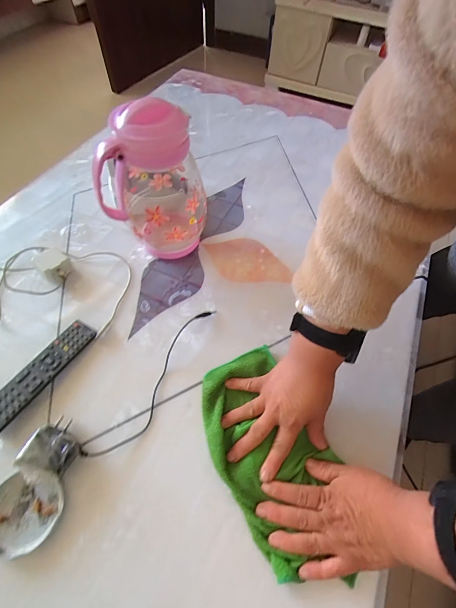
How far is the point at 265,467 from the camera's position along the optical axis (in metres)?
0.35

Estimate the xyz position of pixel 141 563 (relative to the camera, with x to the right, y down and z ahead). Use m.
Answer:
(-0.094, 0.280, 0.318)

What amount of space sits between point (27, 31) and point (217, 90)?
0.66 metres

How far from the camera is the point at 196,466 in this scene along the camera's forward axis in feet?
1.21

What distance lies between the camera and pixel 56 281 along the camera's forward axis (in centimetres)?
48.3

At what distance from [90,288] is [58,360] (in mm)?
139

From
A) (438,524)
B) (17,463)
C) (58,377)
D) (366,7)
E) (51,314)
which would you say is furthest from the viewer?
(366,7)

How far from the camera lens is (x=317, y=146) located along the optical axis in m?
0.75

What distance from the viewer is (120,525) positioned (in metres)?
0.33

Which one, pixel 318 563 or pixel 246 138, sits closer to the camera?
pixel 318 563

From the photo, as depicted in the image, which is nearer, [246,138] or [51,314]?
[51,314]

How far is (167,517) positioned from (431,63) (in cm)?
46.1

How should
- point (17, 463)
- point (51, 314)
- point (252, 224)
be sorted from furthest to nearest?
point (252, 224) → point (51, 314) → point (17, 463)

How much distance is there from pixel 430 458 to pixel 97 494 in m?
0.86

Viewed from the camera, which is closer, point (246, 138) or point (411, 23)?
point (411, 23)

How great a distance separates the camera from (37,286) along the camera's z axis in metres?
0.51

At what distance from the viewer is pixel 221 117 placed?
79.2 centimetres

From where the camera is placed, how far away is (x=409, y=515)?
27.7 cm

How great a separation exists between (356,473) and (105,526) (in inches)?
11.39

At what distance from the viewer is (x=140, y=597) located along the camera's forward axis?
304mm

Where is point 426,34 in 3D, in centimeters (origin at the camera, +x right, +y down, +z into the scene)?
(11.4, -15.4, 16.8)

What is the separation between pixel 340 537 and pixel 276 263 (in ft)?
1.30

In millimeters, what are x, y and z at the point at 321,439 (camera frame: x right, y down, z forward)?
(118, 172, 372)
